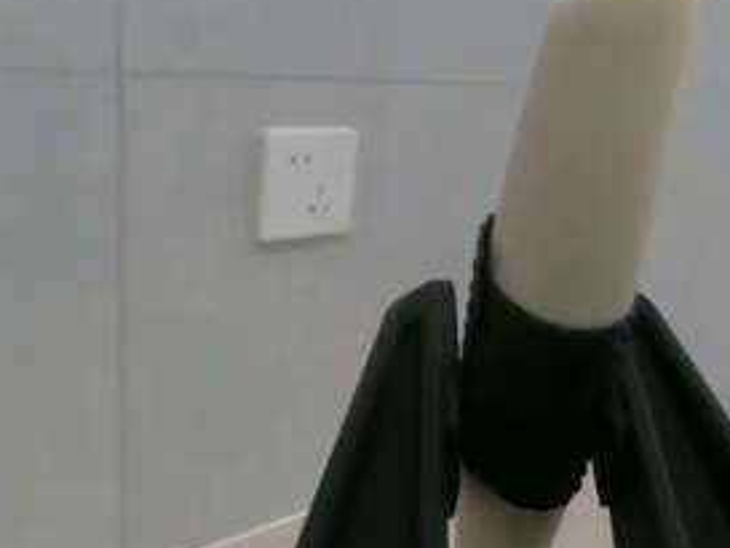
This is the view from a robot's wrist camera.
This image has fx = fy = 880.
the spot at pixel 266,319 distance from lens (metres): 0.660
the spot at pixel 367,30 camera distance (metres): 0.634
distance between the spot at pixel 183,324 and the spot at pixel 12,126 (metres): 0.173
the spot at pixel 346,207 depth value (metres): 0.671
